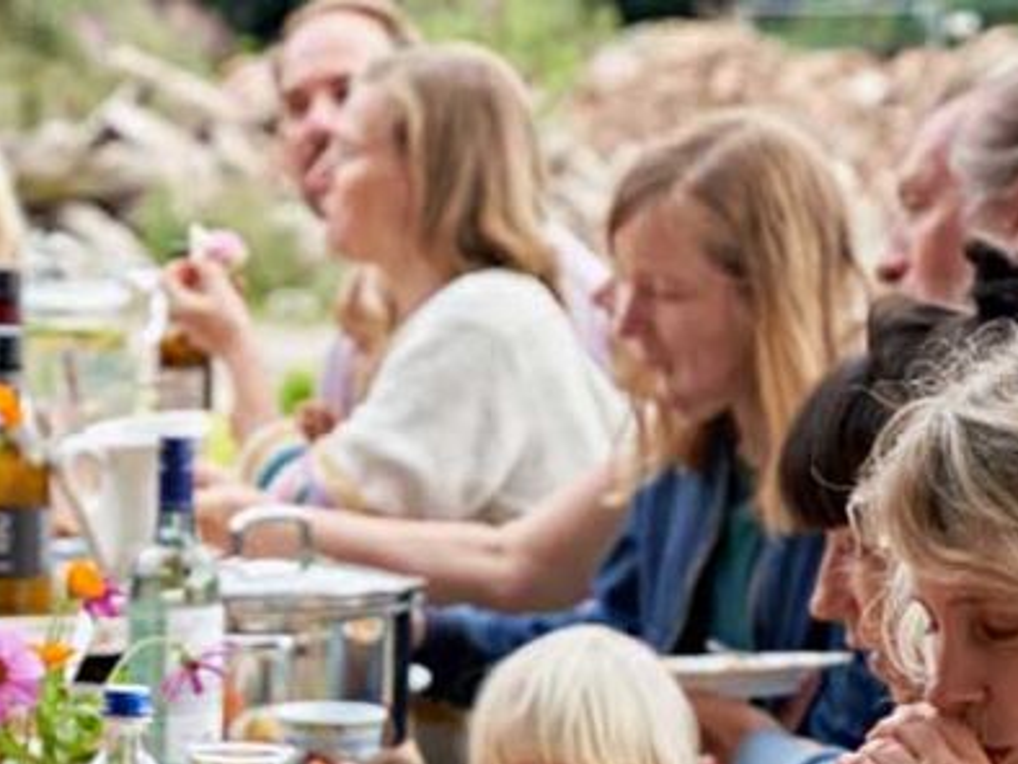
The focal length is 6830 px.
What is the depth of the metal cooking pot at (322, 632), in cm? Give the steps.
Edge pixels: (244, 512), (407, 739)
Physical size ≈ 29.6 cm
Size in the image = √((407 − 244)² + (739 − 512)²) = 279 px
Depth = focal length × physical size ÷ size in the image = 6830 × 29.6 ÷ 279 = 724.6 cm
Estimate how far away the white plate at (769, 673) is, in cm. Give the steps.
Edge pixels: (662, 657), (853, 657)
Physical size ≈ 20.7 cm
Size in the image = 853 − 662 = 191 px
Depth = focal length × physical size ÷ size in the image = 6830 × 20.7 ÷ 191 = 740.2 cm
